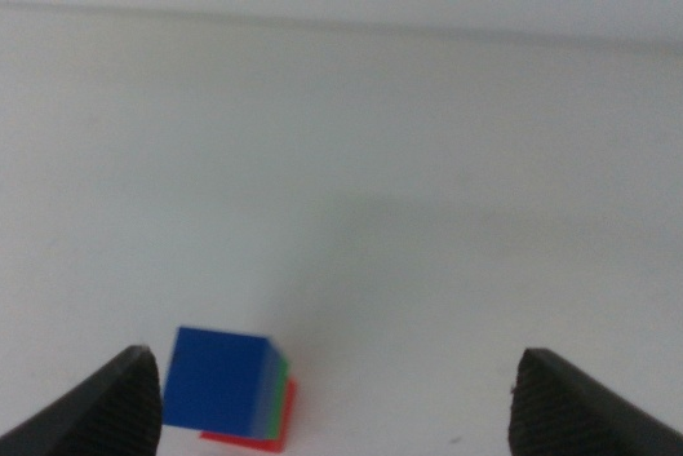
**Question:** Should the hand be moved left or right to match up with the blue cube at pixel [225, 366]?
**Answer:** left

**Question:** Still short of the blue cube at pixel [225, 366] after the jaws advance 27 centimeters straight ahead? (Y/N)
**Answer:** N

